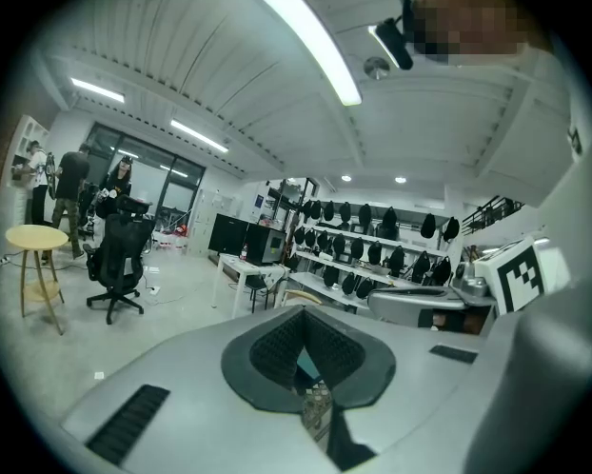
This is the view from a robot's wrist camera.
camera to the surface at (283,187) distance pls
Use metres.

Roughly 6.250 metres from the viewpoint.

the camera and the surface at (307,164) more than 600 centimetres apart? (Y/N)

N

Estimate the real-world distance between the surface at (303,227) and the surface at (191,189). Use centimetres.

Roughly 368.9 centimetres.

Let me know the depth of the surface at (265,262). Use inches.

The depth is 65.7 inches.

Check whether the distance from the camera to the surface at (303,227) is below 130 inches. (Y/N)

Y

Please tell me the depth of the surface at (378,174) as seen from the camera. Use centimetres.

About 217.4 centimetres.

